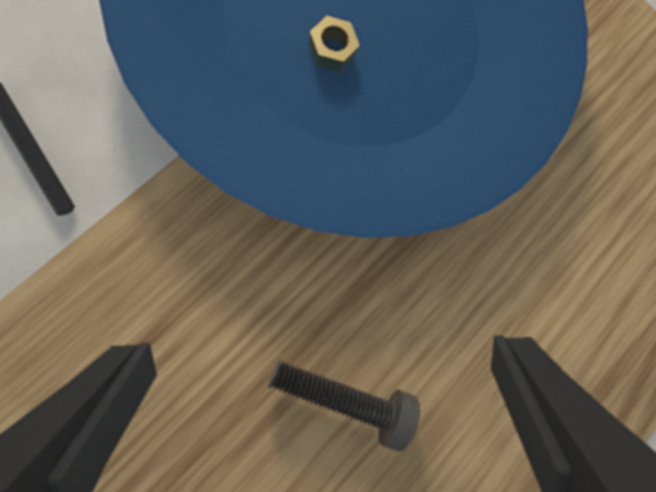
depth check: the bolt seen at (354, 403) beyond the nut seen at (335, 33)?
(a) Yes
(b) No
b
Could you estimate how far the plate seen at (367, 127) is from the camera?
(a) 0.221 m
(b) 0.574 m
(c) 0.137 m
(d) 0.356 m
a
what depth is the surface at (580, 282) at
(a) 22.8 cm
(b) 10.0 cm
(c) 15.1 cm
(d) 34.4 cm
a
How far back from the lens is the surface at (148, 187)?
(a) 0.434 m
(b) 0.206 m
b
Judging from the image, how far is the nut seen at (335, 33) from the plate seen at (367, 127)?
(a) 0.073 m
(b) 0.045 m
b
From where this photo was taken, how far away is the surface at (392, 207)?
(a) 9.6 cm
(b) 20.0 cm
b
